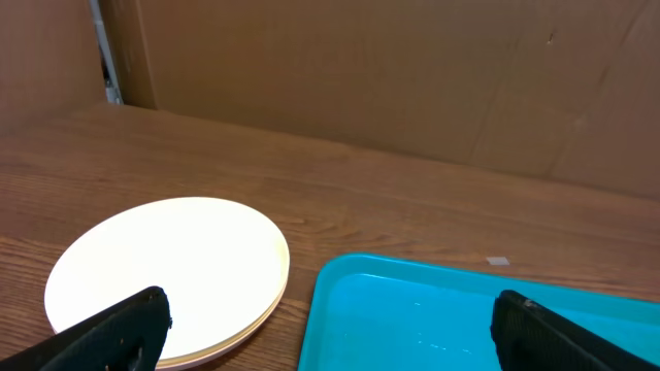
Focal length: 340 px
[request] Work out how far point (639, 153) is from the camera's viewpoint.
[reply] 21.6 inches.
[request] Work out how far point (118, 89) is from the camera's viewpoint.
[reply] 29.4 inches.
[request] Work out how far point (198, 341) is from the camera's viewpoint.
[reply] 9.8 inches.
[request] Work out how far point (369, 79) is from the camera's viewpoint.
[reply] 22.3 inches.
